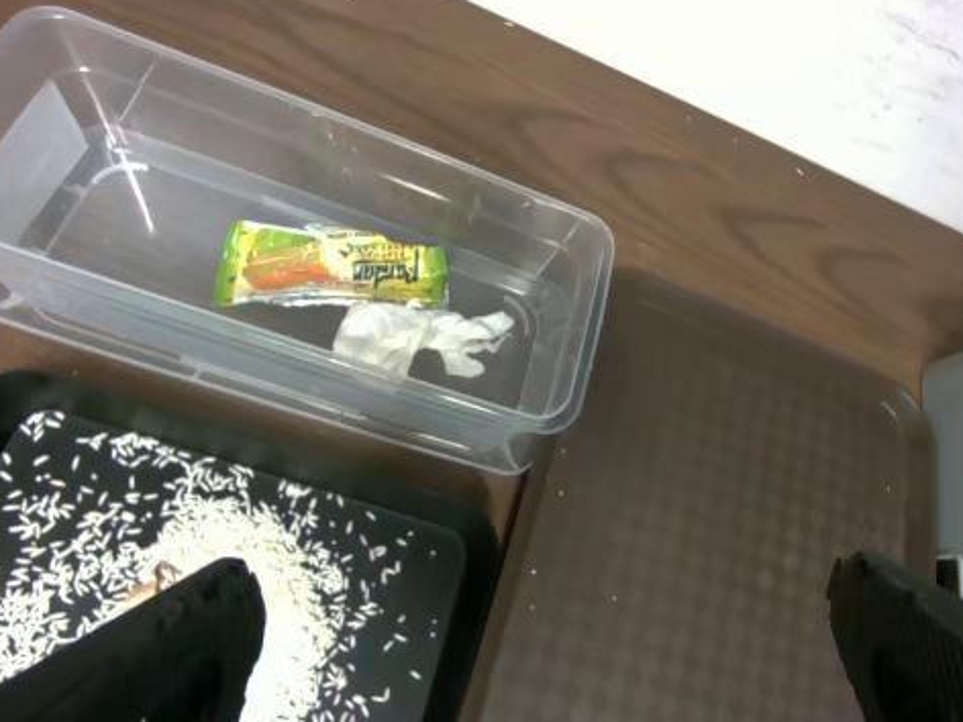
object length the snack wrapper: 0.132 metres.
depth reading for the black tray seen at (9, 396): 0.344 metres.
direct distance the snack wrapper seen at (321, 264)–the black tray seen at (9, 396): 0.176 metres.
